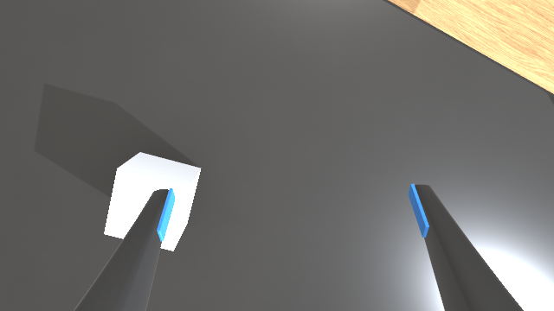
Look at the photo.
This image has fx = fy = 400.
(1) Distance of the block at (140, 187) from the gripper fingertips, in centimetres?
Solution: Around 12.0 cm, I'd say.
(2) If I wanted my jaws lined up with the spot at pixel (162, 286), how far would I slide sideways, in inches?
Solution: From here, 3.3 in to the left.
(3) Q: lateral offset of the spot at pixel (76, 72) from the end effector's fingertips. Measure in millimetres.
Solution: My estimate is 126 mm to the left.
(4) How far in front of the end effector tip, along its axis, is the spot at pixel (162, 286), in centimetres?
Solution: Approx. 6.3 cm.
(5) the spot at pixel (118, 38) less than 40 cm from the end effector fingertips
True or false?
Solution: true
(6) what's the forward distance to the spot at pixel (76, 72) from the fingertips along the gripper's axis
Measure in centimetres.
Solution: 12.5 cm.
